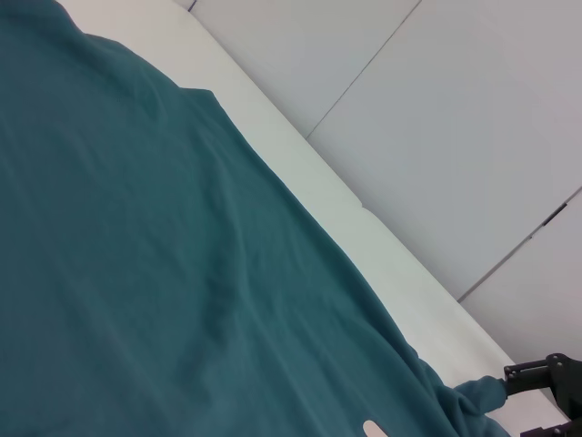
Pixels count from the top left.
(1) Give me the depth of the shirt at column 135, row 272. Answer in a sentence.
Solution: The estimated depth of the shirt at column 135, row 272 from the camera is 32.9 centimeters.
(2) Tell me by how much the surface at column 430, row 171 is farther from the camera than the surface at column 399, row 269. Answer in a sentence.
Solution: From the viewpoint, the surface at column 430, row 171 is farther than the surface at column 399, row 269 by approximately 14.4 centimeters.
(3) need distance the shirt at column 135, row 272 to the surface at column 430, row 171
Reply in plain English.
Solution: Straight-line distance, the shirt at column 135, row 272 to the surface at column 430, row 171: 65.5 centimeters.
(4) Out of the surface at column 242, row 228 and the surface at column 360, row 397, which one is the farther away? Answer in a sentence.
Solution: Seen from the camera, of the surface at column 242, row 228 and the surface at column 360, row 397 the further one is the surface at column 242, row 228.
(5) What depth does the camera see the surface at column 543, row 196 at? Answer in a sentence.
Solution: The range from the camera to the surface at column 543, row 196 is 80.2 centimeters.
